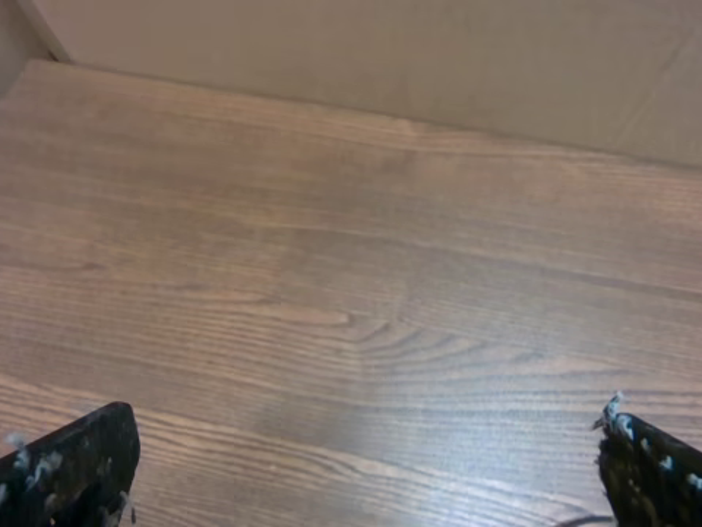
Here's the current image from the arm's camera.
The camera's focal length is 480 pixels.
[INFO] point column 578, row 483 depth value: 15.3 inches
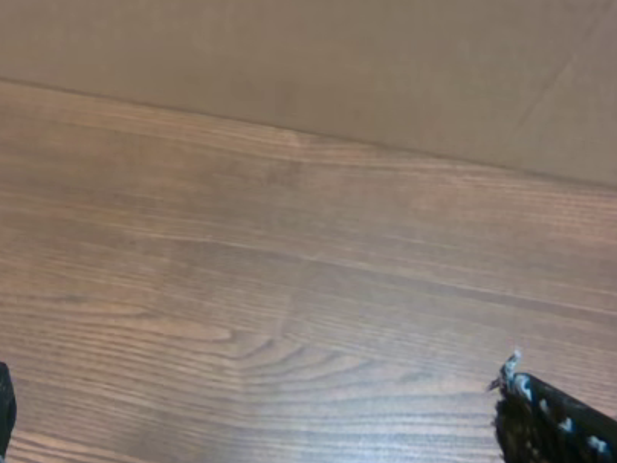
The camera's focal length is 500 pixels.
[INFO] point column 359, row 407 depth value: 17.5 inches
